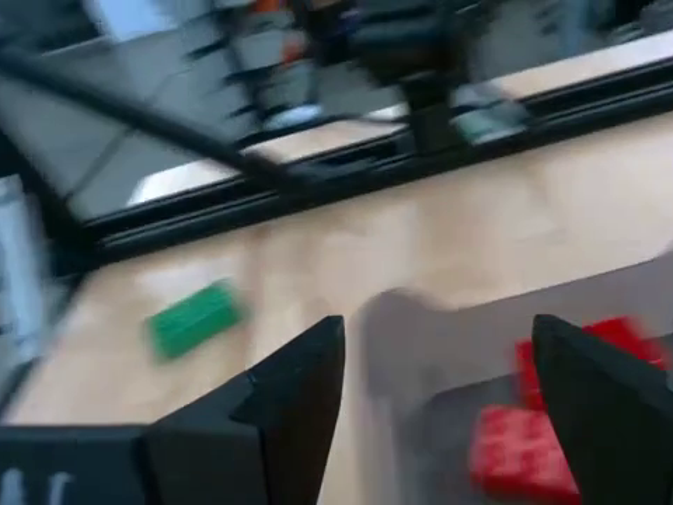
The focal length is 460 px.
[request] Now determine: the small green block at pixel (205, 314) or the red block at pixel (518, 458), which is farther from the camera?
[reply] It's the small green block.
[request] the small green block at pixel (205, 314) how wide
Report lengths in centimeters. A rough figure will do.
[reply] I'd estimate 3 cm.
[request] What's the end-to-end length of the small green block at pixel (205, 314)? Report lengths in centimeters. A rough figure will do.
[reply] Roughly 6 cm at its longest.
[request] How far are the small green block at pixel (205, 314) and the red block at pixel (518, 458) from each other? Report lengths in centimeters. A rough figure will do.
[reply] ~23 cm
